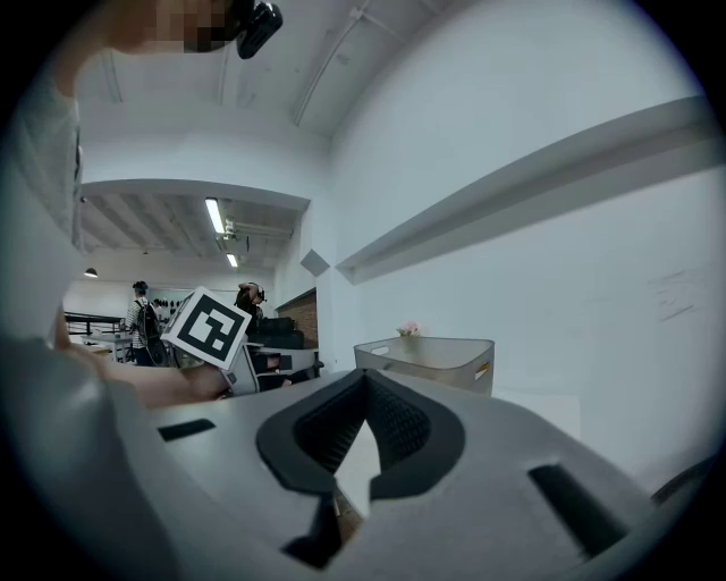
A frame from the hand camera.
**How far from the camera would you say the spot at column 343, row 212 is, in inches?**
about 49.9 in

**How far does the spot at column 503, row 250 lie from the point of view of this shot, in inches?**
about 20.2 in

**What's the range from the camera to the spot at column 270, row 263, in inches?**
about 229.2 in

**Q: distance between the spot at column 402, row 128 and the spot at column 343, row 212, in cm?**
about 71.5 cm

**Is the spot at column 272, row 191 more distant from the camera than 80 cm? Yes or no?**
yes

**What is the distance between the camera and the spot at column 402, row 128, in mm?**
about 727 mm

